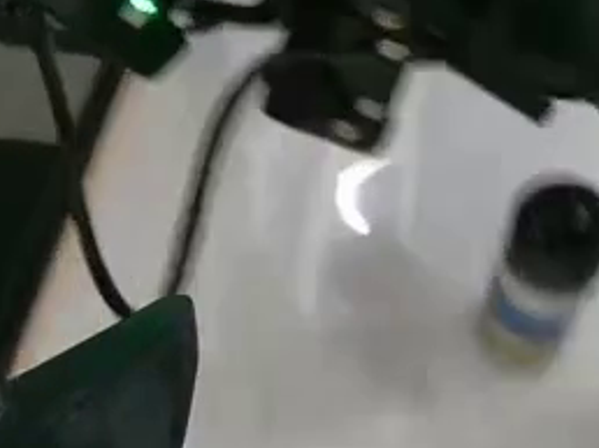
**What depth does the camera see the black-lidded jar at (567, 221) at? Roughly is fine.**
30 cm.

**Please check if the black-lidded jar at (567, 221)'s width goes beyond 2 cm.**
Yes.

